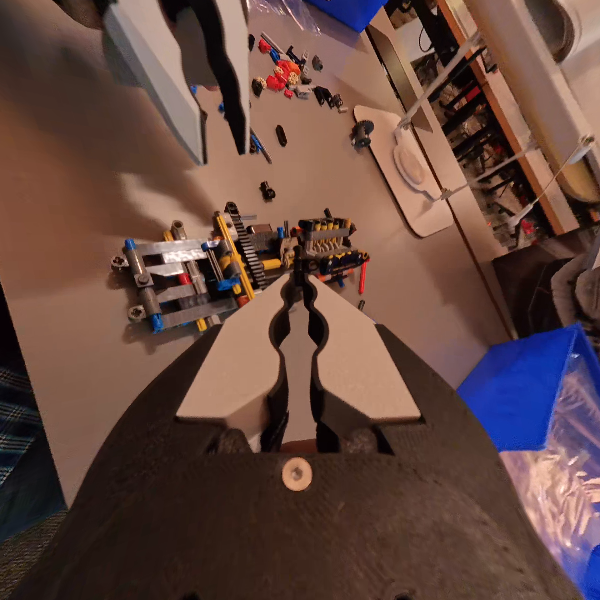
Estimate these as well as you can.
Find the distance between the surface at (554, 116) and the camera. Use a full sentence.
The z-distance from the camera to the surface at (554, 116) is 262 millimeters.

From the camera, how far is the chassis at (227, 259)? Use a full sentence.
Looking through the camera, the chassis at (227, 259) is about 165 millimeters away.

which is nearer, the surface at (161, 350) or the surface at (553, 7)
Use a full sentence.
Depth-wise, of the surface at (161, 350) and the surface at (553, 7), the nearer is the surface at (161, 350).

